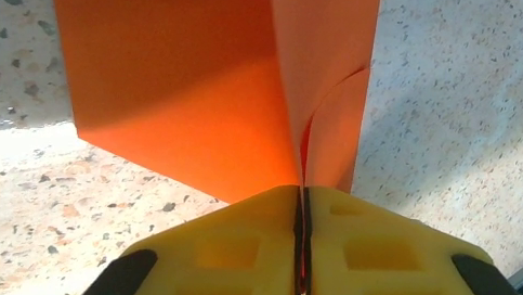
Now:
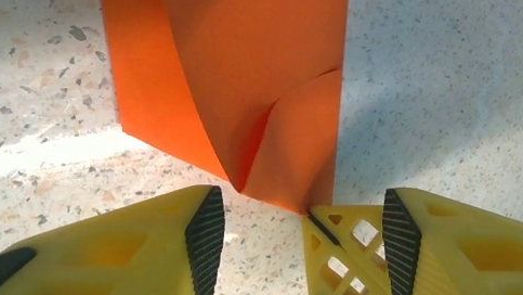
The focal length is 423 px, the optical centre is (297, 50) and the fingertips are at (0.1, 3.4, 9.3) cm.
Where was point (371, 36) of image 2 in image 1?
[410, 8]
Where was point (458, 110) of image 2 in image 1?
[502, 99]
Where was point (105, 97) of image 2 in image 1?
[57, 84]
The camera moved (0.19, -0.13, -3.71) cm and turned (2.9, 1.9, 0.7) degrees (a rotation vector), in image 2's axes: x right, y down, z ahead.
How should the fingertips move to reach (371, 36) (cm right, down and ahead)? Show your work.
Same point in image 1: (410, 8)
Lens distortion: small
Without the rotation = (410, 8) rotated by (-2.9, -1.9, -0.7) degrees = (394, 29)
Shift in x = 394 − 371 = 23 px
Pixels from centre = 394 − 297 = 97 px
Depth = (focal length × move right − pixels from centre × move ahead) ÷ shift = (423 × 0.19 − 97 × (-3.71)) ÷ 23 = (80.37 − (-359.87)) ÷ 23 = 440.24 ÷ 23 = 19.1 cm
Right of the camera = (x − centre x) × depth ÷ focal length = (371 − 297) × 19.1 ÷ 423 = 3.3 cm
Down from the camera = (y − centre y) × depth ÷ focal length = (36 − 50) × 19.1 ÷ 423 = -0.6 cm
Offset = (right, down, depth) − fingertips = (3.3, -0.6, 19.1) − (0.1, 3.4, 9.3) = (3.2, -4.0, 9.8) cm
Between the fingers? no
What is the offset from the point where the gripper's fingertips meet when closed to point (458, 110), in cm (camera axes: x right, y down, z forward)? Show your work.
Same point in image 1: (502, 99)
Lens distortion: small
Without the rotation = (502, 99) rotated by (-2.9, -1.9, -0.7) degrees = (487, 118)
Shift in x = 487 − 458 = 29 px
Pixels from centre = 487 − 297 = 190 px
Depth = (focal length × move right − pixels from centre × move ahead) ÷ shift = (423 × 0.19 − 190 × (-3.71)) ÷ 29 = (80.37 − (-704.9)) ÷ 29 = 785.27 ÷ 29 = 27.1 cm
Right of the camera = (x − centre x) × depth ÷ focal length = (458 − 297) × 27.1 ÷ 423 = 10.3 cm
Down from the camera = (y − centre y) × depth ÷ focal length = (110 − 50) × 27.1 ÷ 423 = 3.8 cm
Offset = (right, down, depth) − fingertips = (10.3, 3.8, 27.1) − (0.1, 3.4, 9.3) = (10.2, 0.4, 17.8) cm
Between the fingers? no
